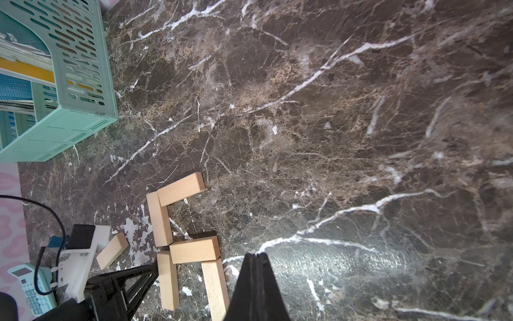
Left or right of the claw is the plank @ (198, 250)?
left

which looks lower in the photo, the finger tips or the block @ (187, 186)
the finger tips

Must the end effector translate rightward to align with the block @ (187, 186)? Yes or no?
no

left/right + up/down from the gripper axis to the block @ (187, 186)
left by 11.0 cm and down by 7.6 cm

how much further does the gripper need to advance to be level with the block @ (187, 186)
17.9 cm

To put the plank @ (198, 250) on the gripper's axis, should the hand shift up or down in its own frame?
down

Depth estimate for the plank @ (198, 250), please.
28.3 cm

